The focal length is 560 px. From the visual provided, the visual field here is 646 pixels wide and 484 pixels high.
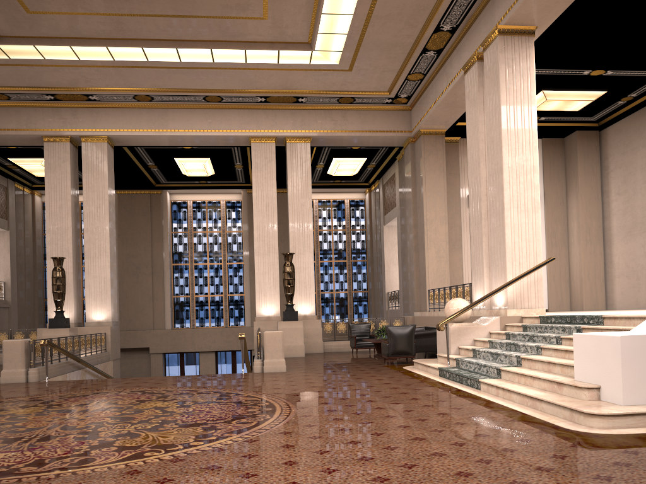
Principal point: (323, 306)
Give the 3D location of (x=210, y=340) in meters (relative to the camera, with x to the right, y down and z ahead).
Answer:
(-4.51, 1.40, 22.25)

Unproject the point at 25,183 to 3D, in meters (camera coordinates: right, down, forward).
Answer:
(-11.32, -4.67, 21.15)

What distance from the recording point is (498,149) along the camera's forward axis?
34.3 ft

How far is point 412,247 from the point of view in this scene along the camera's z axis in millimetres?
16738

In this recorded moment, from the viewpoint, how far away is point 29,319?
70.1 ft

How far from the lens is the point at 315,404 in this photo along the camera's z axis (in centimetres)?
679

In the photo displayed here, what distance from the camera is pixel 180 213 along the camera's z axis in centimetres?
2319

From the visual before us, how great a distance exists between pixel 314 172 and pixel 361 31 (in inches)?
352

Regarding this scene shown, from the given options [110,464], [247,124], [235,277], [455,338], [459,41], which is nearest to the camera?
[110,464]

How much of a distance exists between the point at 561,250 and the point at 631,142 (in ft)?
11.6

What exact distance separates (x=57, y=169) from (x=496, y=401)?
14.0m

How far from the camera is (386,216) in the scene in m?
21.1

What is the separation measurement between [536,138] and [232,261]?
15.2 m

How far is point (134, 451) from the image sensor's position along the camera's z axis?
470 cm

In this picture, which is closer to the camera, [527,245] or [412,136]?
[527,245]

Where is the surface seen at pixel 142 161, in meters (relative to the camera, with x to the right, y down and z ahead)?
(-6.13, -4.92, 18.87)

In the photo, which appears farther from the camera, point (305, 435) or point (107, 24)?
point (107, 24)

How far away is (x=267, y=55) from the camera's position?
13212mm

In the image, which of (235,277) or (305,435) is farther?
(235,277)

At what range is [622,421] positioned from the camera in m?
4.97

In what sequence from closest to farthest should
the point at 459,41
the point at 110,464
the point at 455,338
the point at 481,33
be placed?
the point at 110,464
the point at 455,338
the point at 481,33
the point at 459,41

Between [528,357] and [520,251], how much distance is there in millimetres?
3461

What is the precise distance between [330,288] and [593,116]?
38.9 feet
